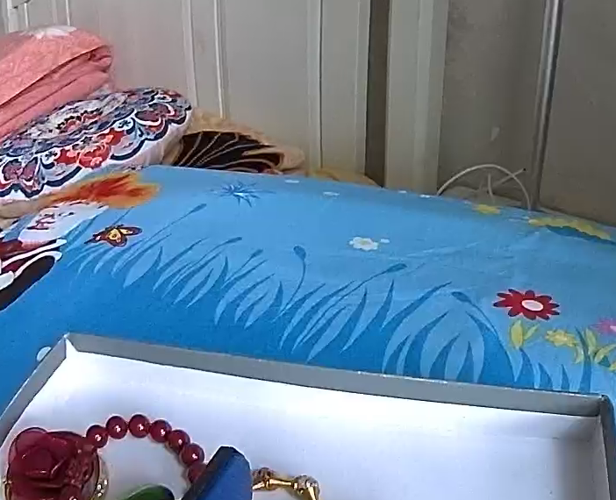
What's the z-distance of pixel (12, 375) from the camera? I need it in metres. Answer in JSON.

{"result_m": 0.315}

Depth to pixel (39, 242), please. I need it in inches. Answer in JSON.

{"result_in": 17.7}

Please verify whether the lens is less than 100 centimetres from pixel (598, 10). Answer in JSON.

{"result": true}

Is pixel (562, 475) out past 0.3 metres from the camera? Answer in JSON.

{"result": false}

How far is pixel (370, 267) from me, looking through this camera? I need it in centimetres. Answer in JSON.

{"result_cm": 37.5}

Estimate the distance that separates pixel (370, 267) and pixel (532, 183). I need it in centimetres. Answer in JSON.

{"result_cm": 40.2}

